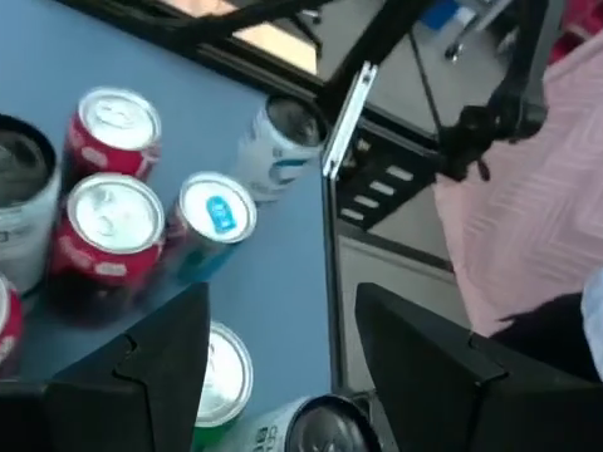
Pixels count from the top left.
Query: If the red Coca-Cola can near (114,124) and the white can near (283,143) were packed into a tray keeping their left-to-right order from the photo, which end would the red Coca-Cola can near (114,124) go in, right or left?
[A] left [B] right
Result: A
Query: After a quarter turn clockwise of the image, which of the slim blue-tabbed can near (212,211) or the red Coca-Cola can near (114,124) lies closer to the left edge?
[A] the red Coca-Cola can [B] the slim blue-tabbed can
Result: B
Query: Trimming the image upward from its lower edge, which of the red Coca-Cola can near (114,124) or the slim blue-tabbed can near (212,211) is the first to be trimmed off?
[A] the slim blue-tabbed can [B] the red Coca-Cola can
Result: A
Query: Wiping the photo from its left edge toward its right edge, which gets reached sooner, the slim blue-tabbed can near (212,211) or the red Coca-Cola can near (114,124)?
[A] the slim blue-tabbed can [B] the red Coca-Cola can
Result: B
